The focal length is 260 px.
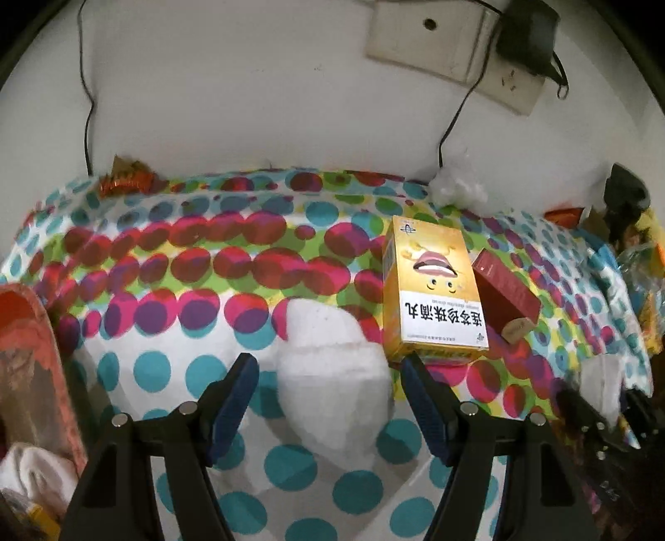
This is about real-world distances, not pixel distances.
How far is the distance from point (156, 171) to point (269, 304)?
198mm

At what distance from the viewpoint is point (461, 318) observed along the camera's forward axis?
0.116 metres

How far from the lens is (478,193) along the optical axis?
19.7cm

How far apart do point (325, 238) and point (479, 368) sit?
134 millimetres

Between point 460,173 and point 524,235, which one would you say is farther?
point 524,235

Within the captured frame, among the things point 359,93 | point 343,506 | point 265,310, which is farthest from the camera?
point 359,93

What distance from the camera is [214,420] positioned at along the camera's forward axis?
0.217 ft

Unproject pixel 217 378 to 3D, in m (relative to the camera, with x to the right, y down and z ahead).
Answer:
(-0.056, 0.046, 0.115)

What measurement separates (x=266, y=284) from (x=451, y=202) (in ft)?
0.591

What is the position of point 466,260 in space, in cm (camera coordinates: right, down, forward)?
(8.5, -1.7, 14.0)

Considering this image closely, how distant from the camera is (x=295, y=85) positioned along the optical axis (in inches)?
6.00

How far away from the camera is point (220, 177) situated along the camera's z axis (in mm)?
205

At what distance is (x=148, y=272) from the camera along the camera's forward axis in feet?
0.468

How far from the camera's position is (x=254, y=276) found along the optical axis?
15.1 centimetres

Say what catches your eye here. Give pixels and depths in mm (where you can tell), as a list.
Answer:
- dark red box (505, 297): 130 mm
- rolled white sock (332, 374): 94 mm
- red tray (24, 354)
- yellow box (431, 291): 123 mm

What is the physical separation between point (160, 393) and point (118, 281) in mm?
89

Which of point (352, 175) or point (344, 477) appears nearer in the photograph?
point (344, 477)

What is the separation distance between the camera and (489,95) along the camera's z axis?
0.143 m
